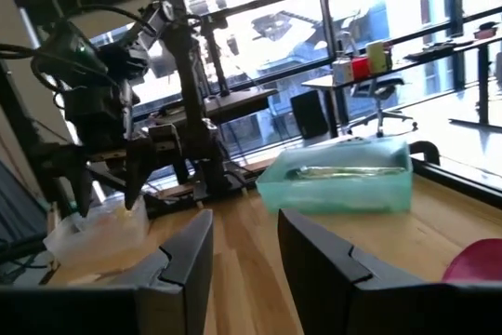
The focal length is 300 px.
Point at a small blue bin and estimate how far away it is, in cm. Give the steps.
Position in the image: (371, 194)
Endpoints: (258, 178), (411, 174)
Size in pixels = √((411 - 258)² + (178 - 174)²) = 153 px
Actual size ≈ 25.5 cm
Depth = focal length · actual size / size in pixels = 300 · 25.5 / 153 = 50.0 cm
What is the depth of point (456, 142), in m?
2.490
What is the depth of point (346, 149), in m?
0.668
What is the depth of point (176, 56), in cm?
65.2
